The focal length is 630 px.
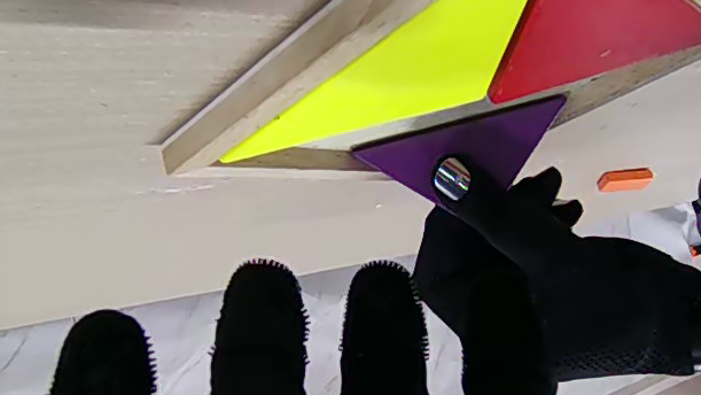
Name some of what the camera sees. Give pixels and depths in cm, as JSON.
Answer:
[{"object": "yellow triangle", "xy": [413, 56], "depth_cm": 18.4}, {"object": "red triangle", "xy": [597, 15], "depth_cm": 18.5}, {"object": "purple triangle", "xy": [469, 141], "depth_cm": 26.5}]

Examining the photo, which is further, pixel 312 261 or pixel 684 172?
pixel 684 172

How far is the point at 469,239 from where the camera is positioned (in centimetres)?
29.3

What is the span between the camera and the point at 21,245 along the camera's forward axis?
0.295 metres

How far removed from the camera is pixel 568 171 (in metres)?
0.466

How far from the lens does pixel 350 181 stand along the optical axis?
34.3cm

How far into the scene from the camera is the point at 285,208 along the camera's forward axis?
354 mm

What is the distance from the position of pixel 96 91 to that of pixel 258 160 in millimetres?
77

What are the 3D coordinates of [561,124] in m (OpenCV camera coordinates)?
(0.112, -0.038, 0.329)

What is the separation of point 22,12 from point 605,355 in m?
0.237

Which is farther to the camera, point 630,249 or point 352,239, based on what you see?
point 352,239

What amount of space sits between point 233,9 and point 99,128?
0.228 ft

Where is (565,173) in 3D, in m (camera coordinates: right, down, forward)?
(0.164, -0.018, 0.472)

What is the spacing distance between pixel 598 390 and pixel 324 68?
0.855m

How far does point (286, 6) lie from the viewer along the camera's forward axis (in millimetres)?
166

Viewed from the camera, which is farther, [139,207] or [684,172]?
[684,172]

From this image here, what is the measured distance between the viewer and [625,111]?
1.125 feet

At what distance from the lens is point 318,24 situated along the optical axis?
0.173 meters
